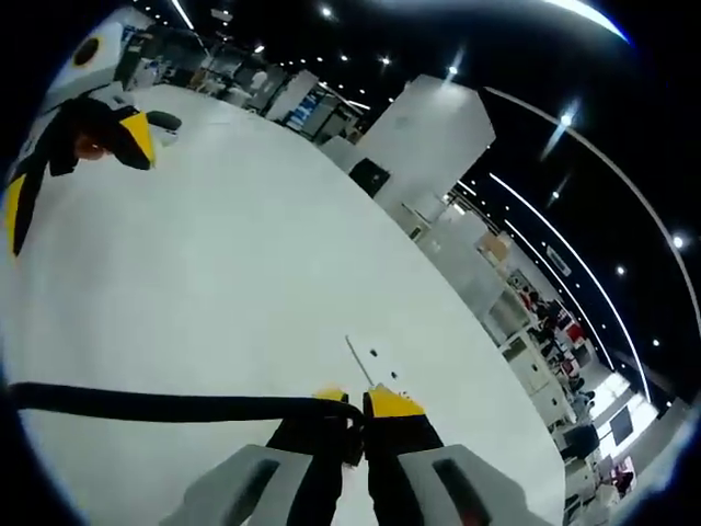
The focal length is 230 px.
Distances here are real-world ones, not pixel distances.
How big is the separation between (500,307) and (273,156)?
6.350 ft

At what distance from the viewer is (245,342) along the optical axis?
0.164 meters

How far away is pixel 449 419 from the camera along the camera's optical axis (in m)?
0.239

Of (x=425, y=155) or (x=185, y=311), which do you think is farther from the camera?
(x=425, y=155)

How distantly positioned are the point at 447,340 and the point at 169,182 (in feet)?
1.751

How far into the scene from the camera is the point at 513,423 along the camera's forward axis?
0.331 metres

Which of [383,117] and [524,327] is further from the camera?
[383,117]

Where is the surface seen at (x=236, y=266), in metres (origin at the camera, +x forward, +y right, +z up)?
(0.214, -0.119, 0.011)

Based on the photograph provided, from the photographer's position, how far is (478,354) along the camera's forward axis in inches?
18.55

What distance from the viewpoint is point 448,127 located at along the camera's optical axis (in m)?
2.124

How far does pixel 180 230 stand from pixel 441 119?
9.348 feet

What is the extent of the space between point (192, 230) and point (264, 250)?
0.302ft

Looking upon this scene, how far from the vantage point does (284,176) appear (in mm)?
511

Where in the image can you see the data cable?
[142, 404]

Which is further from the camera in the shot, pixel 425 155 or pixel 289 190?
pixel 425 155

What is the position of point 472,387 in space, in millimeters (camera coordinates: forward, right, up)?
(338, 210, -194)

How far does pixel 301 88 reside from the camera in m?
5.227

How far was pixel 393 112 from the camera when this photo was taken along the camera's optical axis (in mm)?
2509
